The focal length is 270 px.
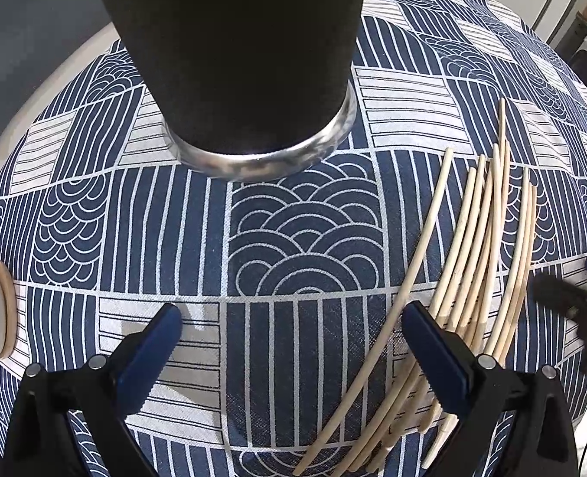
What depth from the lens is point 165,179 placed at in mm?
131

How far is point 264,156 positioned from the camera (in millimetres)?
123

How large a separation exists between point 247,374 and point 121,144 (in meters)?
0.154

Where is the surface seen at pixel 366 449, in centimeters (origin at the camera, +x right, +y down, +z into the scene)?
(3.5, 10.1, 9.5)

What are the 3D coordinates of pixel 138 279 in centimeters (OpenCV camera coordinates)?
(-7.7, 2.1, 11.7)

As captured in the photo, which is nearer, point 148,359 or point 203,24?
point 203,24

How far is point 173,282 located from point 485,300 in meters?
0.159

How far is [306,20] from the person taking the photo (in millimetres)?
62

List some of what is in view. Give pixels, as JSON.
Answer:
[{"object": "round white table", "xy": [50, 83]}]

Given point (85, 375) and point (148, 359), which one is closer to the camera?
point (85, 375)

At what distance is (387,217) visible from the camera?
0.125m

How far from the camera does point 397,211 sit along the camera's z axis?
12.6cm

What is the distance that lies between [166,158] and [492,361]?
0.179m

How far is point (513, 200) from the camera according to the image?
0.423 ft

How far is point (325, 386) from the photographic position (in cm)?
10.5

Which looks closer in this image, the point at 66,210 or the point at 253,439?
the point at 253,439

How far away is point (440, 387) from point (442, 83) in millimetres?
196

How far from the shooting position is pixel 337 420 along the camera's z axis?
0.329ft
